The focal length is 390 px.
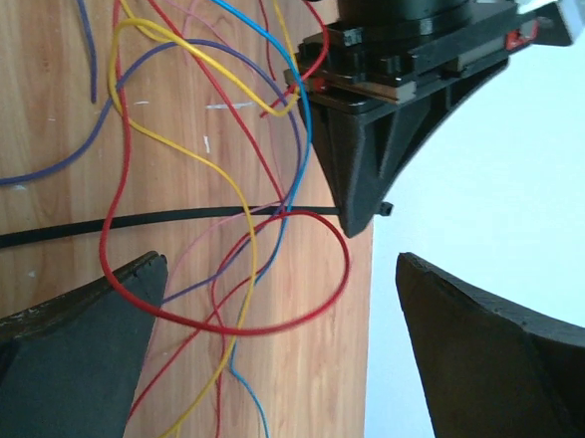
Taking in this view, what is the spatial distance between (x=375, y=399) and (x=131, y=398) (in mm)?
537

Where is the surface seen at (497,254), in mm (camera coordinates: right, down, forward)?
(253, 44, 483)

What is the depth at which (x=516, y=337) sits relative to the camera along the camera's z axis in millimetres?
75

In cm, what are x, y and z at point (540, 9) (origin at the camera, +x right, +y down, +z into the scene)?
(12.8, -10.9, 20.0)

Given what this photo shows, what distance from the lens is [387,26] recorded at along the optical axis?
0.159m

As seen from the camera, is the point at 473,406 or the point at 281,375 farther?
the point at 281,375

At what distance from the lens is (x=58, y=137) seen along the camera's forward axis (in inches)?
5.22

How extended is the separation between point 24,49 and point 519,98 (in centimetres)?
49.1

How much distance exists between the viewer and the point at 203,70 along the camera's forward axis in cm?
19.7

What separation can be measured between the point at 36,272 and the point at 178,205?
73mm

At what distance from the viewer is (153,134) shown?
0.170m

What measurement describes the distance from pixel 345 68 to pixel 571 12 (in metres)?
0.136

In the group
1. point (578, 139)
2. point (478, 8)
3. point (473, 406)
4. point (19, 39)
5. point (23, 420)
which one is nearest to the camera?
point (23, 420)

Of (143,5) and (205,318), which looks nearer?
(143,5)

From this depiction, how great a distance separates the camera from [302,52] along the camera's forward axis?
190 mm

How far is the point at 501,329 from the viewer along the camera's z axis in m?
0.080

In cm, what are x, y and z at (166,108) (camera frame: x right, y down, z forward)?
(-5.9, -5.2, 17.8)

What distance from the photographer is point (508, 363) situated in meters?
0.078

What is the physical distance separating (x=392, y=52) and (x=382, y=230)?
0.407 meters

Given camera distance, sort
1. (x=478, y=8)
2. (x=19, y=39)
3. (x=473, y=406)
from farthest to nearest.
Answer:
1. (x=478, y=8)
2. (x=19, y=39)
3. (x=473, y=406)

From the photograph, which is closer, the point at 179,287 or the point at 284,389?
the point at 179,287

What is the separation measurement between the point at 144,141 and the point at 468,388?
15.0 cm

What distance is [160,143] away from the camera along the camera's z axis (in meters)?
0.176
